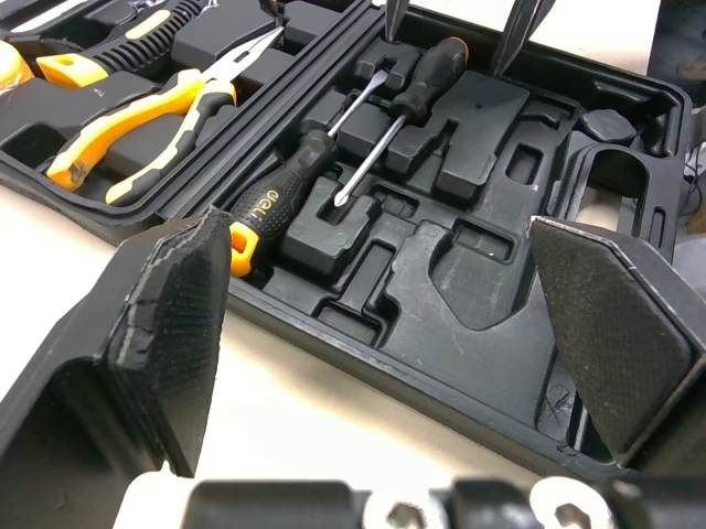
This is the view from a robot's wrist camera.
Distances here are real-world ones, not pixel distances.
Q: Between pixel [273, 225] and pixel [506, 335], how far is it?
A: Straight line: 10.6 cm.
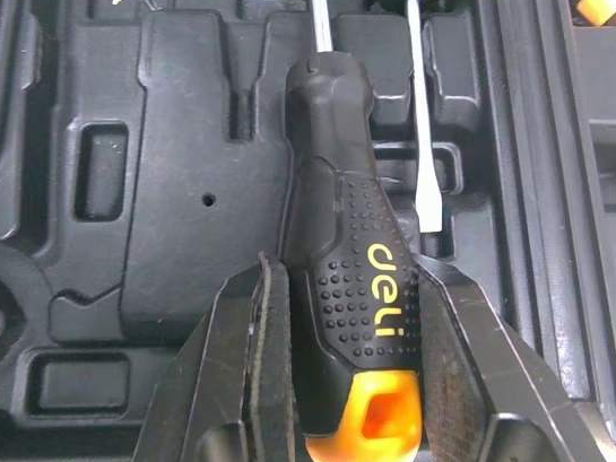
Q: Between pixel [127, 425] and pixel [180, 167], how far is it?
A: Straight line: 6.9 cm.
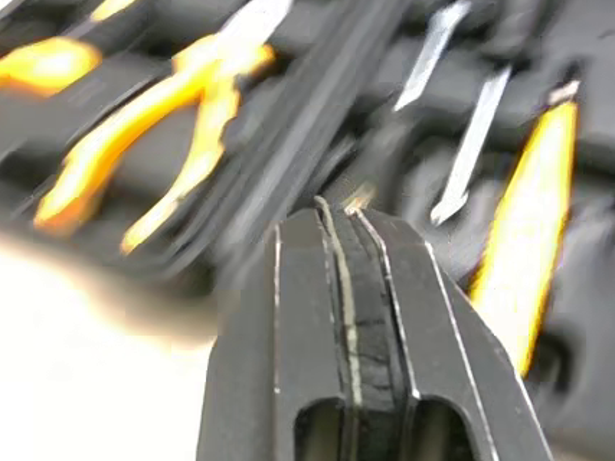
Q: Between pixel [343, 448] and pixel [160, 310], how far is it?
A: Straight line: 15.2 cm.
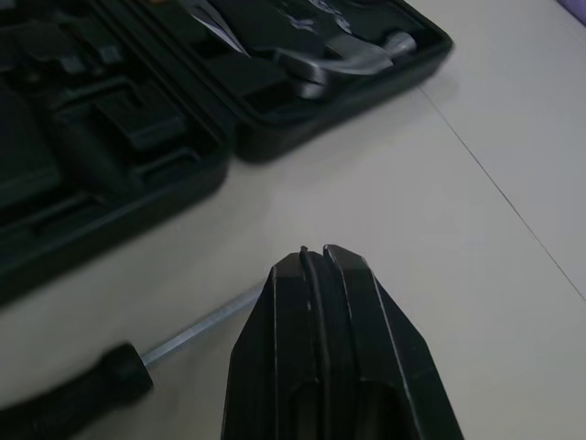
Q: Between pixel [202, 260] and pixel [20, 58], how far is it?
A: Straight line: 13.4 cm.
